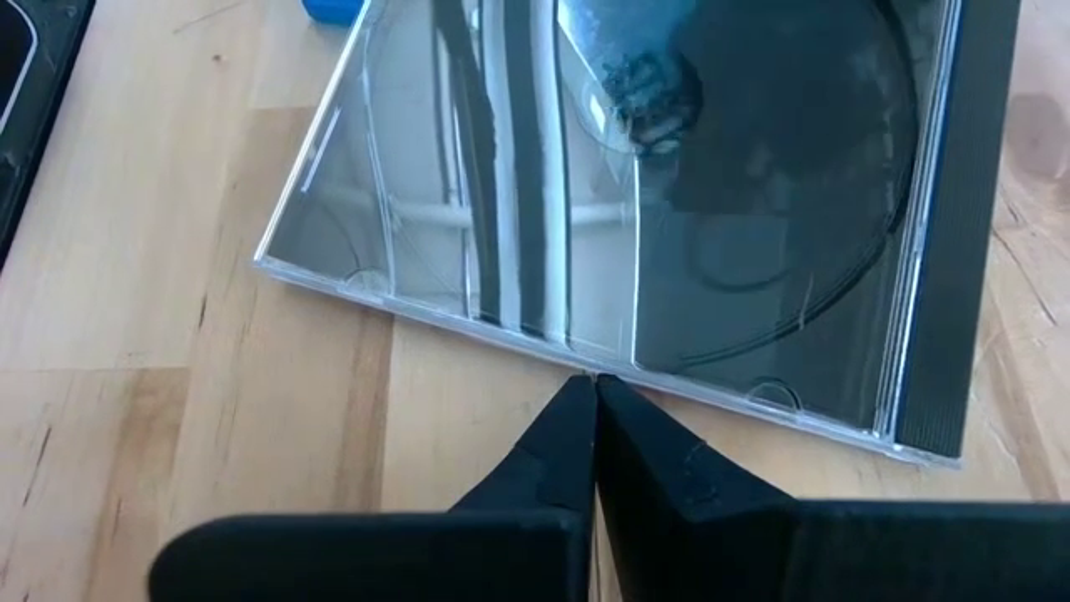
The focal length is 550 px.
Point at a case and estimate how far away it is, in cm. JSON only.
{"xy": [652, 189], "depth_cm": 11.5}
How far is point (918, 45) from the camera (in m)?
0.13
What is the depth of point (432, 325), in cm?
10.9
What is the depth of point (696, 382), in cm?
10.4
